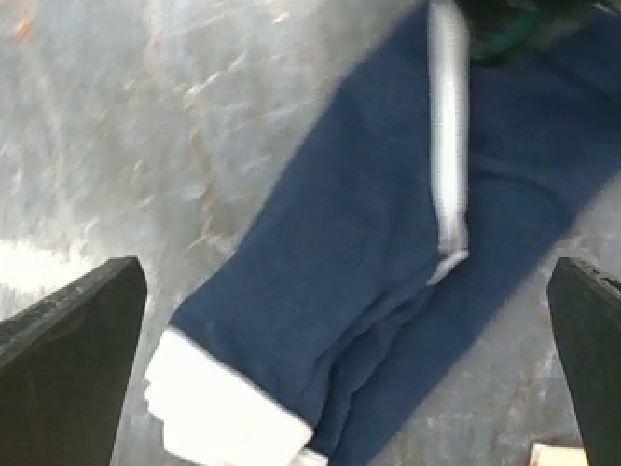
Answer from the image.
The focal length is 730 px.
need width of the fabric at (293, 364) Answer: 9.3 centimetres
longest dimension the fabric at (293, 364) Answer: 19.0 centimetres
